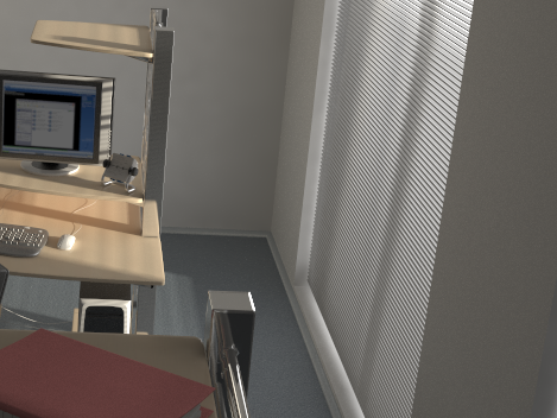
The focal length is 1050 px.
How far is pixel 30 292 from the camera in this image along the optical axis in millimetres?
5233

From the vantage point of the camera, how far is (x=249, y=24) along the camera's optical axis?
19.1ft

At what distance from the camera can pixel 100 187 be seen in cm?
418

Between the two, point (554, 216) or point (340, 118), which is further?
point (340, 118)

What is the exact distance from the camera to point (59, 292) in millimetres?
5268

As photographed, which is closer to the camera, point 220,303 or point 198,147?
point 220,303

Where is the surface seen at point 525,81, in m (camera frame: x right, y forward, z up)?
(0.61, 2.69, 0.32)

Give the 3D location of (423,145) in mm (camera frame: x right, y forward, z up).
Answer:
(494, 3695, 221)

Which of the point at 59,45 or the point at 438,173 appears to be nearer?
the point at 438,173

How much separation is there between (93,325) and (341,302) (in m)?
1.24

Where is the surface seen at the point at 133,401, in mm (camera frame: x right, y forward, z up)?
(-208, 1515, -275)

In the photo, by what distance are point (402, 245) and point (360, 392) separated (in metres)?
0.81

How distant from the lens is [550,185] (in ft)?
8.33

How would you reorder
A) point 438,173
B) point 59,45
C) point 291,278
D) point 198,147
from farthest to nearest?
point 198,147
point 291,278
point 59,45
point 438,173

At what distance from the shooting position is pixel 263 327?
5.18 meters

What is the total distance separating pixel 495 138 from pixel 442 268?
0.55m

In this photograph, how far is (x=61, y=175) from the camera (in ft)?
14.0

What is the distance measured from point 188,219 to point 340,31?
5.65ft

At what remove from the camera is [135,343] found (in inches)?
70.1

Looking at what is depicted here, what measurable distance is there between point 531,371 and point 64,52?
378 cm

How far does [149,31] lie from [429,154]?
1.36 meters

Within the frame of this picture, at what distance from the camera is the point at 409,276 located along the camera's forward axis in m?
3.80

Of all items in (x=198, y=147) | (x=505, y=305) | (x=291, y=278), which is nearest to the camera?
(x=505, y=305)
